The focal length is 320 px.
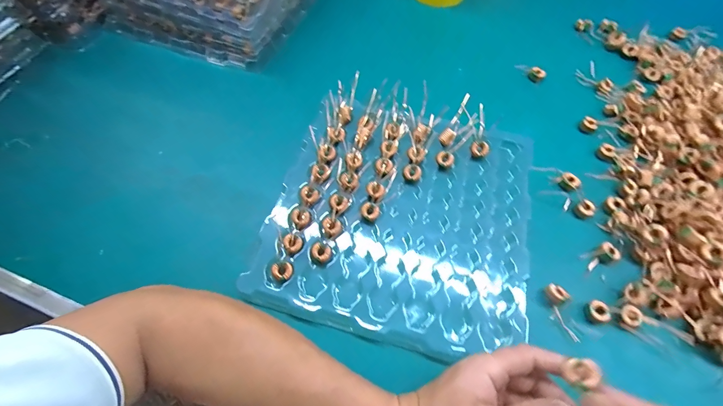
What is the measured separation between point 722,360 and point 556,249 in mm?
168

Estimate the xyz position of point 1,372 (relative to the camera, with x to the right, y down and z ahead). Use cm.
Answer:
(-20.3, 9.6, 17.9)

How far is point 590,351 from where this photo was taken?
31.2cm

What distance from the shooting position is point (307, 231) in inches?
14.05

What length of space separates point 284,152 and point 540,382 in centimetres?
57.7

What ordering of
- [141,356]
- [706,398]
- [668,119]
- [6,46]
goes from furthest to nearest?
[6,46] → [668,119] → [706,398] → [141,356]

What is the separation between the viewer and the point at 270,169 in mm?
685

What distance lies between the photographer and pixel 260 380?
0.25 meters

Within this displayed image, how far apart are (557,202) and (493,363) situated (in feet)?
0.75

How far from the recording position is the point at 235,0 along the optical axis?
0.43m

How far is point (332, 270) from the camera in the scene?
342 mm

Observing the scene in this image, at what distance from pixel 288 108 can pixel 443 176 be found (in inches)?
13.76

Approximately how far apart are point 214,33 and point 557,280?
0.58m

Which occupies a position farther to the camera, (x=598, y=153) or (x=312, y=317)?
(x=598, y=153)

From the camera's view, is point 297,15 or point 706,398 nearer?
point 706,398

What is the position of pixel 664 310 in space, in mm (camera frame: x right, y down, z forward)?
(304, 108, 318)

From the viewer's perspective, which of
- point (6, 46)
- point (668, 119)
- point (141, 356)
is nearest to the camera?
point (141, 356)

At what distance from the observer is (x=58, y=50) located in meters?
0.50

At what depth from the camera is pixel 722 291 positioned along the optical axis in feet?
1.00

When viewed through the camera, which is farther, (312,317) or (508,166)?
(508,166)

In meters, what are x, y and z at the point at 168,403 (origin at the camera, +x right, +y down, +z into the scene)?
(-0.537, 0.558, 0.886)

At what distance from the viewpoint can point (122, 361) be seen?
0.776ft

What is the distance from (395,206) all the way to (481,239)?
0.10m
